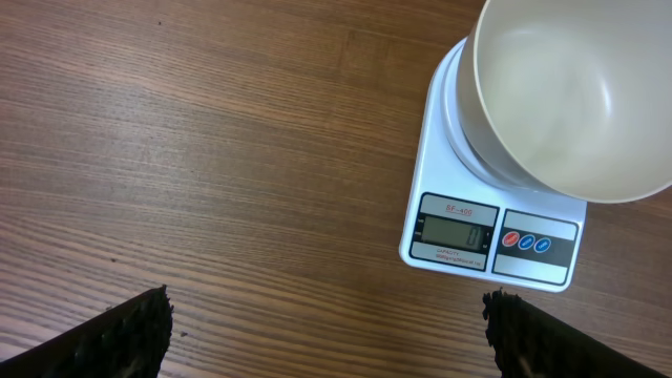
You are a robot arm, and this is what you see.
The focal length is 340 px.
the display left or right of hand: right
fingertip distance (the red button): 23.7 centimeters
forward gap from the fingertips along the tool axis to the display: 16.5 centimeters
